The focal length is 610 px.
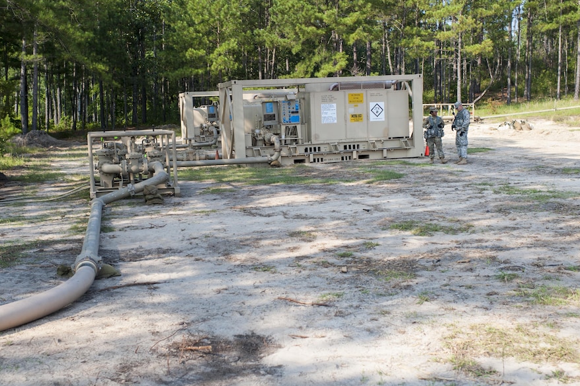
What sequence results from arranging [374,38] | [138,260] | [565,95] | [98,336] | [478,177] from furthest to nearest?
[565,95] > [374,38] > [478,177] > [138,260] > [98,336]

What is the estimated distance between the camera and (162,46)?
49441 millimetres

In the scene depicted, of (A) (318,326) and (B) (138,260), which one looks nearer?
(A) (318,326)

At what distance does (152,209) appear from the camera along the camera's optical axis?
1071 cm

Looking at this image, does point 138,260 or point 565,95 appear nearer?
point 138,260

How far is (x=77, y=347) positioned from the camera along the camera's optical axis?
4.44m

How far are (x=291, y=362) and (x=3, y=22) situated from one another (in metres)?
14.1

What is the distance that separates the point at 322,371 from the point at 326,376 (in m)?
0.09

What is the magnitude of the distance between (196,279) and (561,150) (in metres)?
16.0

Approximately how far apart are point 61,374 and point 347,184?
385 inches

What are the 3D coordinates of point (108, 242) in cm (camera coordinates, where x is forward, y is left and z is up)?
(804, 237, -65)

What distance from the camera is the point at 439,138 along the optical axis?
1687 cm

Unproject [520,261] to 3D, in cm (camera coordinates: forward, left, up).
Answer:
(634, -238, -71)

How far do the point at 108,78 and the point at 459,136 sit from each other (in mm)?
9139

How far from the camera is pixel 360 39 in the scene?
41.9 m

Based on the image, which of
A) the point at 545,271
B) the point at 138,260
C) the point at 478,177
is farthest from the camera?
the point at 478,177

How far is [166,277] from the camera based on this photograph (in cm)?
630

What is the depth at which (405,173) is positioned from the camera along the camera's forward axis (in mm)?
14642

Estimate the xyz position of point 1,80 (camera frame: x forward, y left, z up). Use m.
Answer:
(24.50, 11.50, 4.49)

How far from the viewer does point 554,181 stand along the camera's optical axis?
40.2 ft

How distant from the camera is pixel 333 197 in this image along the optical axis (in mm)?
11448

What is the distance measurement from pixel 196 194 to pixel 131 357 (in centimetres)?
845
